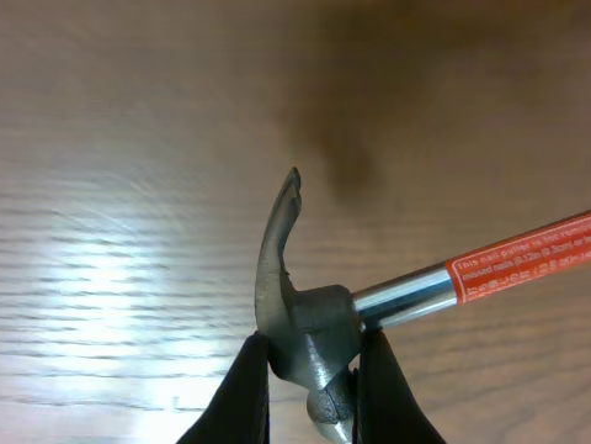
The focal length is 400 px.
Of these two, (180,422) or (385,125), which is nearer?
(385,125)

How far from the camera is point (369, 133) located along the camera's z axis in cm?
14.6

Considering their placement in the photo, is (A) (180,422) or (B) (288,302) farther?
(A) (180,422)

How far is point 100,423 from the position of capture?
0.170 m

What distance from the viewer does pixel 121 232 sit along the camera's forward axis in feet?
0.484

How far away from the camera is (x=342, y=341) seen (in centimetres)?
8.1

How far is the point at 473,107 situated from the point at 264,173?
0.262 feet

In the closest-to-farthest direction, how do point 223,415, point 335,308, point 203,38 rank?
point 223,415 → point 335,308 → point 203,38

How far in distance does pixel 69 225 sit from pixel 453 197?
14.5 cm

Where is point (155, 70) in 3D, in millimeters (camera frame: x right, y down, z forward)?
(-47, -51, 133)

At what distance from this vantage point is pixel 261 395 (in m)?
0.064

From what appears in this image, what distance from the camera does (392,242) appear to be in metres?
0.158

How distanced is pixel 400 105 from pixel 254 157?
5.6 centimetres

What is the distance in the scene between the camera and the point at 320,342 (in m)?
0.081

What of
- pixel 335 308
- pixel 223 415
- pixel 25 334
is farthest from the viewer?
pixel 25 334

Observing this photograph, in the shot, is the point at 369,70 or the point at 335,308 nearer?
the point at 335,308

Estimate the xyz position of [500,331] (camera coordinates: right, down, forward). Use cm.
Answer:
(8.9, 4.7, 17.5)

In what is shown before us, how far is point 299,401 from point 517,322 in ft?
0.482

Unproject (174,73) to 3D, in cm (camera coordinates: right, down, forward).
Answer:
(-4.1, -5.0, 13.4)

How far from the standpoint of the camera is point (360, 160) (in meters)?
0.148

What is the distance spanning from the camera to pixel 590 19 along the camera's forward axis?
14.1 centimetres

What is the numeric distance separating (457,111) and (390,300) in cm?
9.0

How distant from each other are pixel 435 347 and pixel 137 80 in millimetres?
158
